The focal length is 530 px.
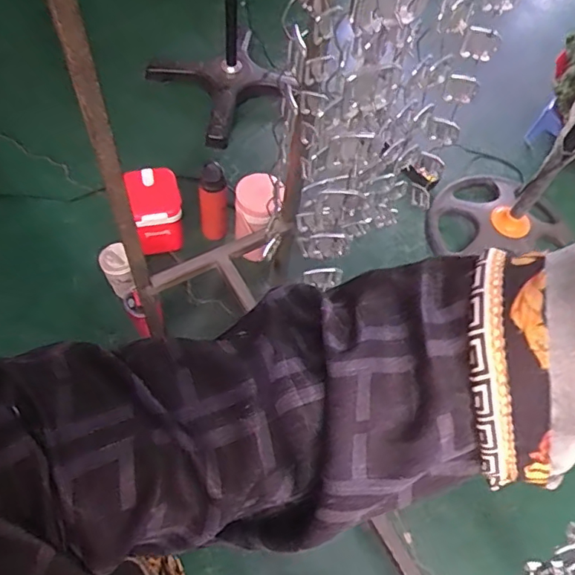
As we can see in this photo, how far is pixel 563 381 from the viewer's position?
175 mm

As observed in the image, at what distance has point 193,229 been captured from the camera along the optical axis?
1.680 m

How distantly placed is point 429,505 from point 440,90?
3.766ft

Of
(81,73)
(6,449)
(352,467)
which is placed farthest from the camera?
(81,73)

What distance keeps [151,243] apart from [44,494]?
1.431m

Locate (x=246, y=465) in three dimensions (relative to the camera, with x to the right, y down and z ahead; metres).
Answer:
(-0.015, 0.065, 0.194)

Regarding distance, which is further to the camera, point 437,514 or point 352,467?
point 437,514

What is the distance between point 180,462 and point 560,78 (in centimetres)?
221.0

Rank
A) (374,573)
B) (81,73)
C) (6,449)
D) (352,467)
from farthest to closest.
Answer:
(374,573), (81,73), (352,467), (6,449)

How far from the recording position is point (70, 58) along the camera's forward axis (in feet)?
1.983

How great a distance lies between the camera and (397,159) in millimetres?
584

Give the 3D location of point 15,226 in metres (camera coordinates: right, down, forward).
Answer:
(-0.876, -0.195, 1.703)

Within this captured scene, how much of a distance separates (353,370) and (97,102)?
2.017ft

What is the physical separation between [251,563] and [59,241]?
1.142 metres

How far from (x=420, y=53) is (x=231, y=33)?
208.7 centimetres

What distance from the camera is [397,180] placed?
625 millimetres

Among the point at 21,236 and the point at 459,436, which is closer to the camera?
the point at 459,436

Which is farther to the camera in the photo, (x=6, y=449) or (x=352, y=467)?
(x=352, y=467)

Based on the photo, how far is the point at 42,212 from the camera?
1681 mm

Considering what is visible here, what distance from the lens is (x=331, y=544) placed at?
1268 millimetres

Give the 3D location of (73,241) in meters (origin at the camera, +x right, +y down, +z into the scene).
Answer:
(-0.683, -0.146, 1.690)

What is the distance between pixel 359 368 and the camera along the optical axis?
202mm

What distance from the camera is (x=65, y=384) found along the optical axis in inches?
8.07
